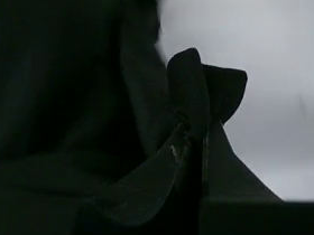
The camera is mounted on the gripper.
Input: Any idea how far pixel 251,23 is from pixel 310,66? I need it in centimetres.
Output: 7.6 cm.
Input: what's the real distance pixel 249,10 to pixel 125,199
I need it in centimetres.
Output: 40.2 cm.
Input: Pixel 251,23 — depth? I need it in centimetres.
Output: 44.9 cm.
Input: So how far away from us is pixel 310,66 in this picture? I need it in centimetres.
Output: 43.8 cm.
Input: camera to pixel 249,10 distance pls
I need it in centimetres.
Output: 45.0 cm.
